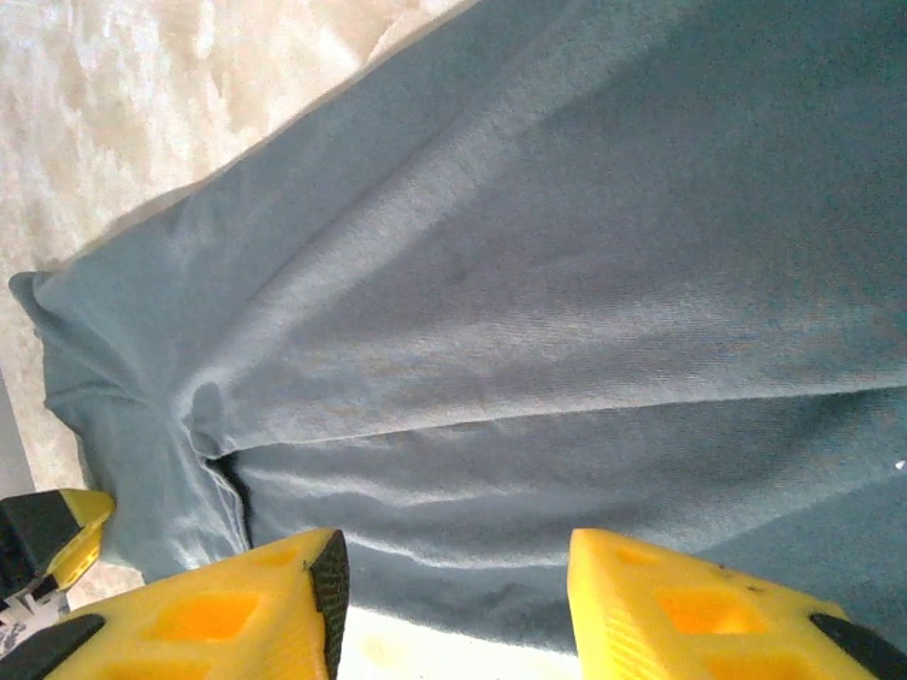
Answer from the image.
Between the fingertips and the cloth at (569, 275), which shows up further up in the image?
The cloth at (569, 275)
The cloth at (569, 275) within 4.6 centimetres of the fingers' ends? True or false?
False
